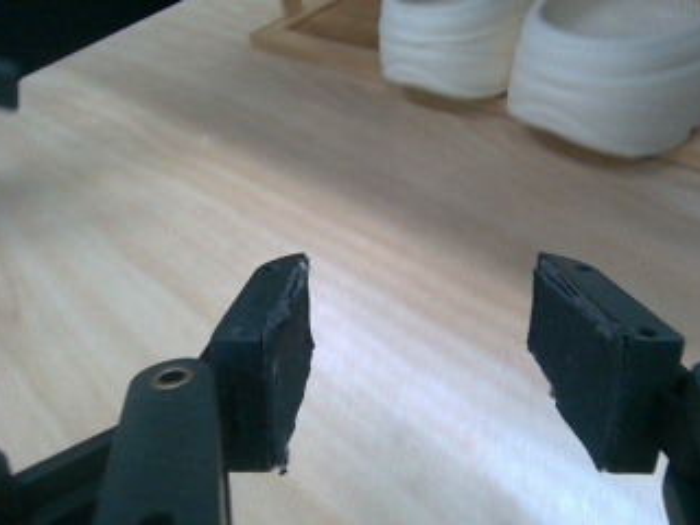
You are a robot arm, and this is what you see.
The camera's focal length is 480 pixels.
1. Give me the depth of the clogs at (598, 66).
It's 18.8 centimetres away.
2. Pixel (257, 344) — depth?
About 7.1 centimetres.
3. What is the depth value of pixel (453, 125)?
Its depth is about 26.9 centimetres.
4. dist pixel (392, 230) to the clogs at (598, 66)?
Roughly 11.1 centimetres in a straight line.
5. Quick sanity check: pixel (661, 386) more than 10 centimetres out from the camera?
no
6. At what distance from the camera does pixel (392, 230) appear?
I'd estimate 22.4 centimetres.
